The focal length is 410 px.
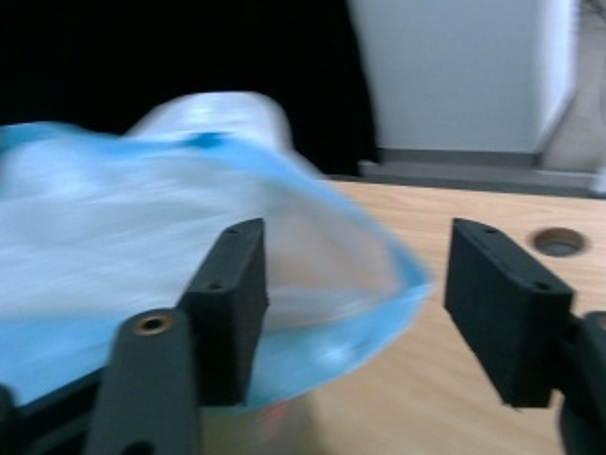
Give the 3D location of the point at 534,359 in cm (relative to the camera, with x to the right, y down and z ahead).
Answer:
(4.1, 2.3, 7.1)

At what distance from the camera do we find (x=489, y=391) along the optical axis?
279 millimetres

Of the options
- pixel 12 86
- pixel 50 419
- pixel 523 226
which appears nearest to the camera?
pixel 50 419

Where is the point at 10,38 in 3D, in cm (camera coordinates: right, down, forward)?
(-69.7, -45.0, 100.8)

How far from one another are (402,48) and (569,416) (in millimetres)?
1877

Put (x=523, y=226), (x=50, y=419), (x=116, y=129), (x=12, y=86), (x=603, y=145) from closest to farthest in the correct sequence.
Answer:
(x=50, y=419)
(x=523, y=226)
(x=12, y=86)
(x=116, y=129)
(x=603, y=145)

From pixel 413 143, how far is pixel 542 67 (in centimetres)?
61.0

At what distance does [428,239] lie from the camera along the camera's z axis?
1.458ft

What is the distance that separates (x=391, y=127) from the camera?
1979mm

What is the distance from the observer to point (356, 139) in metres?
1.817

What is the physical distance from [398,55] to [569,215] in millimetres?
1530

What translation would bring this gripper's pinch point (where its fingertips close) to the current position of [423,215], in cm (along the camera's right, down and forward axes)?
(13.1, -2.1, 37.7)

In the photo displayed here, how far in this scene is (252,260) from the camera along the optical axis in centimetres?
8.8

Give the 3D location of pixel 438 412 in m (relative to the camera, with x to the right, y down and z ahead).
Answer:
(0.093, 0.126, 0.277)

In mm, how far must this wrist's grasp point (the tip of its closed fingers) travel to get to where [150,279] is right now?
88

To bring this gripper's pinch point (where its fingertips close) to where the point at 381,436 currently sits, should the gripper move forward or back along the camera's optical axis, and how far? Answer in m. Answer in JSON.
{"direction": "forward", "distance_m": 0.163}

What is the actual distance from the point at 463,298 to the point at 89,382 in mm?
75

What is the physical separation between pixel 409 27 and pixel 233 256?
1.832 m

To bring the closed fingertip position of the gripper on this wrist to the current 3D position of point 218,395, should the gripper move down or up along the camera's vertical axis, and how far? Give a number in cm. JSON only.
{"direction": "down", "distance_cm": 2.5}

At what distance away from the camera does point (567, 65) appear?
6.192 feet

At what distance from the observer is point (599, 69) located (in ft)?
7.863

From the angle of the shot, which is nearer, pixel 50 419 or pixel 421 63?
pixel 50 419

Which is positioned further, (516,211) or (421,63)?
(421,63)

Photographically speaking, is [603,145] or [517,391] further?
[603,145]

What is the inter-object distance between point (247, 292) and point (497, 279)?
0.048 metres

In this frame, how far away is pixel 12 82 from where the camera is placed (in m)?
1.038

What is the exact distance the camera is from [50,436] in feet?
0.203
